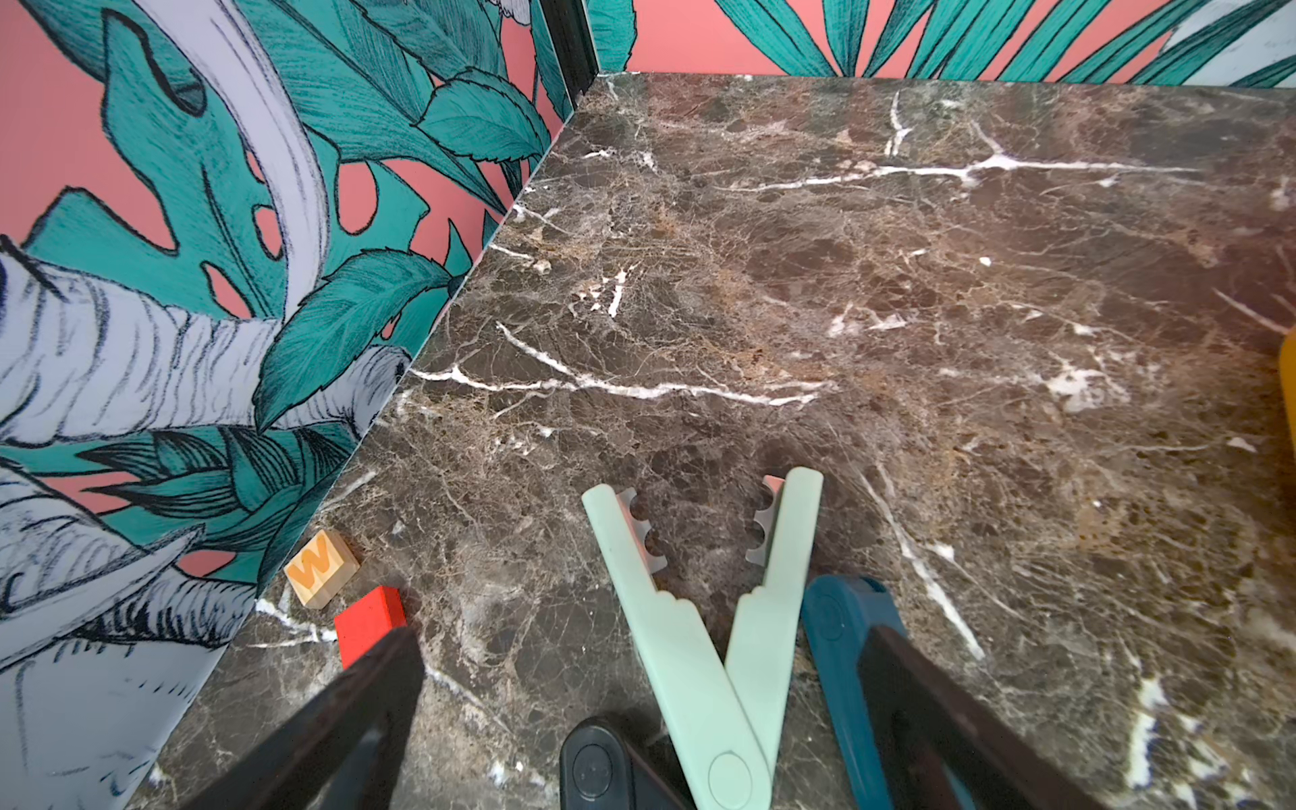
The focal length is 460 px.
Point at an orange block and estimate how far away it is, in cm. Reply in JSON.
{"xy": [321, 566], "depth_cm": 26.3}
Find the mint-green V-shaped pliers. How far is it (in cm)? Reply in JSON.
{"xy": [722, 704], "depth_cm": 18.3}
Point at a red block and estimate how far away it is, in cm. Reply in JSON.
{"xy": [375, 614], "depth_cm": 24.2}
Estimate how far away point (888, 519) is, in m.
0.226
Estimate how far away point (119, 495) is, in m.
0.245
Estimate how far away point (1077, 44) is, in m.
0.339
